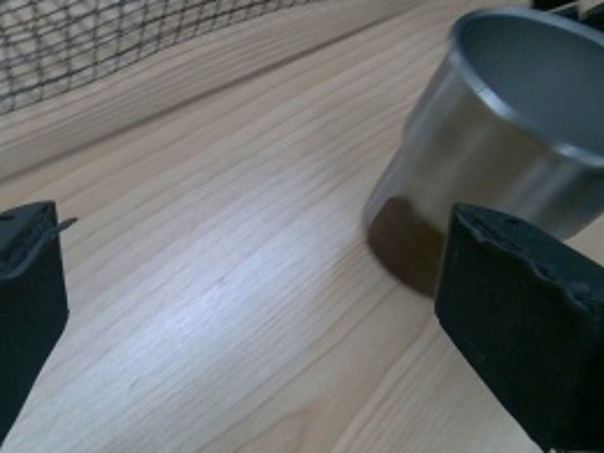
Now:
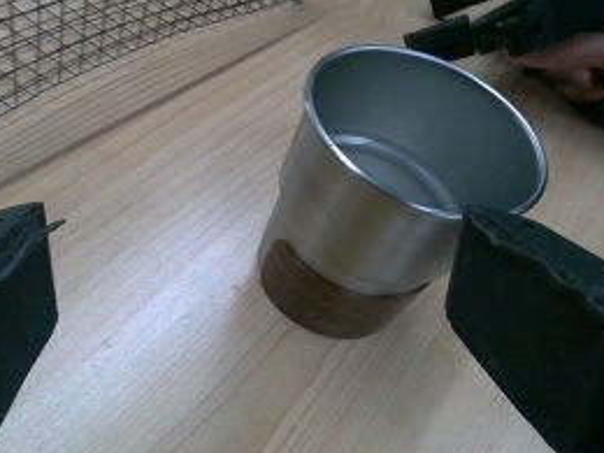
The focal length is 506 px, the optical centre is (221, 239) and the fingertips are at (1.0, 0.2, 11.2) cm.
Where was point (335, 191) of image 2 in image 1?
[475, 138]
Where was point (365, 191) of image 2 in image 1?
[510, 136]
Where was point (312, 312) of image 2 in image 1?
[422, 270]
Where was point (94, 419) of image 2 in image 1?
[211, 347]
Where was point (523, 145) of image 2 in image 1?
out of view
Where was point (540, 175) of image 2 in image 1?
out of view
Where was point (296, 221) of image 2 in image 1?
[420, 175]
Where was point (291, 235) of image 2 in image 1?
[411, 191]
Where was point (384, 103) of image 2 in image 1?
[520, 65]
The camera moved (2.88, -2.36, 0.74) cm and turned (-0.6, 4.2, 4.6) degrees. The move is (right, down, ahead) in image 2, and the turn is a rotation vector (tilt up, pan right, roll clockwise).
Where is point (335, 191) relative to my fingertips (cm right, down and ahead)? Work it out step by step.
Match in image 1: (475, 138)
Lens distortion: small
With the camera's turn undone = (475, 138) rotated by (0.6, -4.2, -4.6) degrees = (422, 118)
Disparity in x = 422 - 335 = 87 px
Pixels from centre = 422 - 221 = 201 px
Depth = (focal length * move right - pixels from centre * move ahead) / disparity = (506 * 2.88 - 201 * 0.74) / 87 = (1457.28 - 148.74) / 87 = 1308.54 / 87 = 15.0 cm
Right of the camera = (x - centre x) * depth / focal length = (335 - 221) * 15.0 / 506 = 3.4 cm
Down from the camera = (y - centre y) * depth / focal length = (191 - 239) * 15.0 / 506 = -1.4 cm
Offset = (right, down, depth) - fingertips = (3.4, -1.4, 15.0) - (1.0, 0.2, 11.2) = (2.4, -1.6, 3.8) cm
Between the fingers? no
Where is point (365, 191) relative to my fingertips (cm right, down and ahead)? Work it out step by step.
Match in image 1: (510, 136)
Lens distortion: small
With the camera's turn undone = (510, 136) rotated by (0.6, -4.2, -4.6) degrees = (454, 114)
Disparity in x = 454 - 365 = 89 px
Pixels from centre = 454 - 221 = 233 px
Depth = (focal length * move right - pixels from centre * move ahead) / disparity = (506 * 2.88 - 233 * 0.74) / 89 = (1457.28 - 172.42) / 89 = 1284.86 / 89 = 14.4 cm
Right of the camera = (x - centre x) * depth / focal length = (365 - 221) * 14.4 / 506 = 4.1 cm
Down from the camera = (y - centre y) * depth / focal length = (191 - 239) * 14.4 / 506 = -1.4 cm
Offset = (right, down, depth) - fingertips = (4.1, -1.4, 14.4) - (1.0, 0.2, 11.2) = (3.1, -1.6, 3.2) cm
Between the fingers? no
